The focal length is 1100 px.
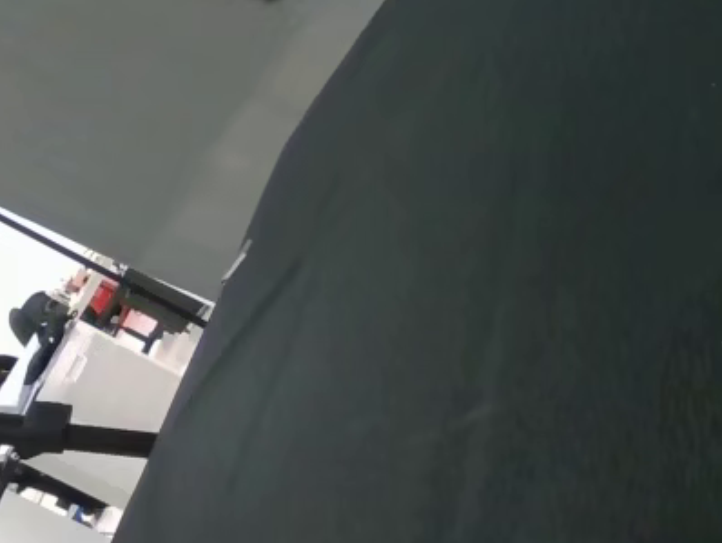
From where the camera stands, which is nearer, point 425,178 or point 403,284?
point 403,284

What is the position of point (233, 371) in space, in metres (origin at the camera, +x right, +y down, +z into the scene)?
(-0.074, 0.058, 0.636)

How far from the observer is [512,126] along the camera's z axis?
1.284 ft

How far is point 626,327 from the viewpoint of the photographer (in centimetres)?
24.2

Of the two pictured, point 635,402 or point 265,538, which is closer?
point 635,402

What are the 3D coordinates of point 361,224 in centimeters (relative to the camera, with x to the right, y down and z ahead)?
(0.0, -2.3, 53.2)

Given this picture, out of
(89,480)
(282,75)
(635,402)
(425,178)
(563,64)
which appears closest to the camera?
(635,402)

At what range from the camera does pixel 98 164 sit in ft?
4.48

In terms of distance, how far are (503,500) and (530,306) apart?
0.198 feet

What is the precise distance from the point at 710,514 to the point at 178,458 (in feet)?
1.63

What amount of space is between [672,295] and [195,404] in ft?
1.67

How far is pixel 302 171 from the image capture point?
80.2cm

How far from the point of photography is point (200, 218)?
1419mm

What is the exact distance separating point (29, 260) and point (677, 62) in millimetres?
5176

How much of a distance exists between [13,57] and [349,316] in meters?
0.93

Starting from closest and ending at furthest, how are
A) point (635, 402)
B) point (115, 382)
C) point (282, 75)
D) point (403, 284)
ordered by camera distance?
1. point (635, 402)
2. point (403, 284)
3. point (282, 75)
4. point (115, 382)

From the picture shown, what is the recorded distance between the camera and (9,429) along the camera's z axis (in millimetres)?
848

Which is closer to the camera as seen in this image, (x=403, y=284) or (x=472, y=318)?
(x=472, y=318)

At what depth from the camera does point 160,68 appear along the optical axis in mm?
1238

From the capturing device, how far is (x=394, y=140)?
562 mm

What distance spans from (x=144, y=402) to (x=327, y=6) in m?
1.38

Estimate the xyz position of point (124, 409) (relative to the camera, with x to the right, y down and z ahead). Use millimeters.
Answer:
(-499, 291, 2327)

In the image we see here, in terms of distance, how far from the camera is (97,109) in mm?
1299
